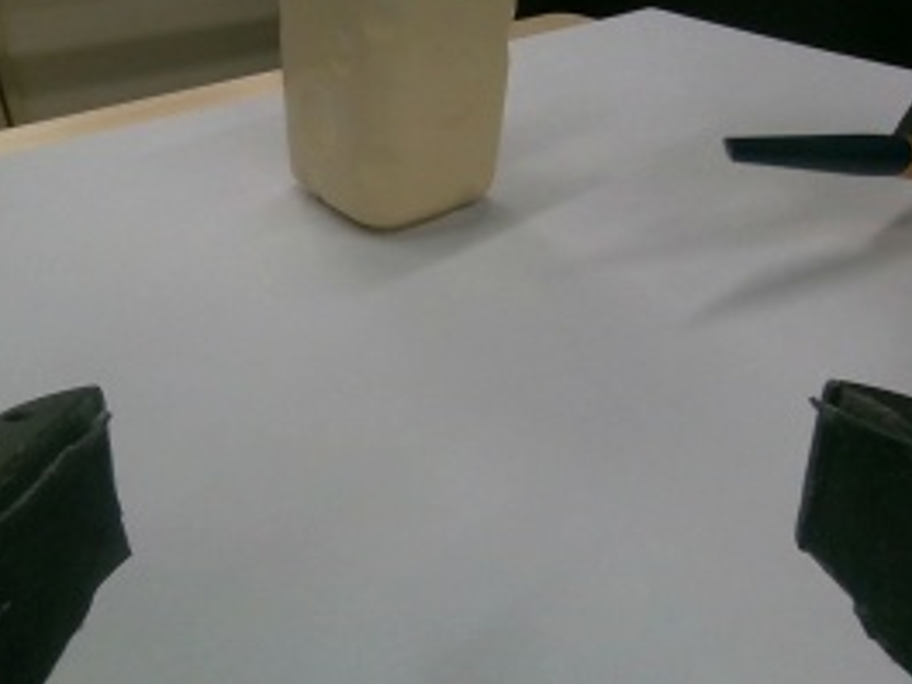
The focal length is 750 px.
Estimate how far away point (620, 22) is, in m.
0.642
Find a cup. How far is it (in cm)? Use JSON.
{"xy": [395, 84], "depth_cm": 29.3}
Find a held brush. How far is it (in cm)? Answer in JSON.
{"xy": [827, 153], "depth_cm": 29.4}
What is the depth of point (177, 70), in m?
1.545
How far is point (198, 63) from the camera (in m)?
1.569
